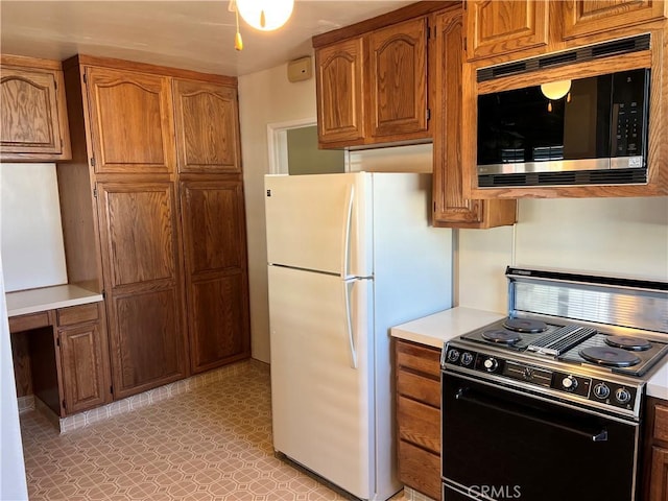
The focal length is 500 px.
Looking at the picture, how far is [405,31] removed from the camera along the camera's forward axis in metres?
2.47

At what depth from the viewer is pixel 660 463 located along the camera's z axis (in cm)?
164

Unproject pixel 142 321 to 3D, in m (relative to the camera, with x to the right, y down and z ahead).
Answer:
(-1.34, 0.50, 3.52)

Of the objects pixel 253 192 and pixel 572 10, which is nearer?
pixel 572 10

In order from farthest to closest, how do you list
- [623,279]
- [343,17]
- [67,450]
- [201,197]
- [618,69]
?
[201,197]
[67,450]
[343,17]
[623,279]
[618,69]

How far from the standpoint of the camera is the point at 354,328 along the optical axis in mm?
2312

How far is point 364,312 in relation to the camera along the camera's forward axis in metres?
2.29

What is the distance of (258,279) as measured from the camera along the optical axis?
4.05m

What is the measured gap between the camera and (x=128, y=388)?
3.48 metres

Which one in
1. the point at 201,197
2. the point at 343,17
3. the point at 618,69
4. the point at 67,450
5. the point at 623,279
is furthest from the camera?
the point at 201,197

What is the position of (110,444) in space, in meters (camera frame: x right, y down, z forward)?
(-1.38, 1.19, 3.10)

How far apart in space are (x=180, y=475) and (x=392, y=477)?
116 cm

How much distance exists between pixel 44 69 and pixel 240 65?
1240 millimetres

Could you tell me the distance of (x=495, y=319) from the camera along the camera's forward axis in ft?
8.17

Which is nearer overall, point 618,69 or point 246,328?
point 618,69

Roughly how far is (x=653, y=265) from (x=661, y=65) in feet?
2.79

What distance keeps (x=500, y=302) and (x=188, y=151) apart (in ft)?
7.87

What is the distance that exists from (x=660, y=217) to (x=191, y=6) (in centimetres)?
226

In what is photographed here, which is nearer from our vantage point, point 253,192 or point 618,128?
point 618,128

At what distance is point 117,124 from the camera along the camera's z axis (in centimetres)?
330

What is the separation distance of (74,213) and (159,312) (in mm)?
885

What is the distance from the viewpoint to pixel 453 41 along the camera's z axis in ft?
7.55

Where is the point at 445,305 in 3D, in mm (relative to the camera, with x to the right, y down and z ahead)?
(604, 298, 2732)
